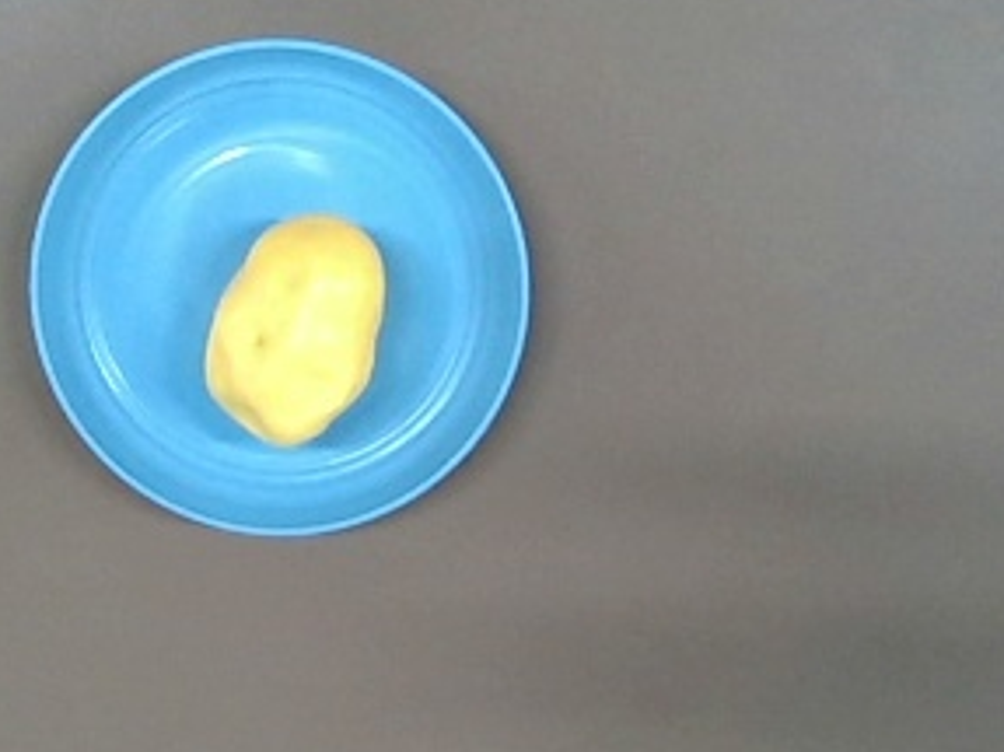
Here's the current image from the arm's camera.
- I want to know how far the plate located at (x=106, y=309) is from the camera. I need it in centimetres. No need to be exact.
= 55
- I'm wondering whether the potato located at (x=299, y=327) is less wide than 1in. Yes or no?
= no
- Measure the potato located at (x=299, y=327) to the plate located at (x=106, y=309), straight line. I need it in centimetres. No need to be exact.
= 9
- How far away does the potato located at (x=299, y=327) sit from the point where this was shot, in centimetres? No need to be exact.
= 51
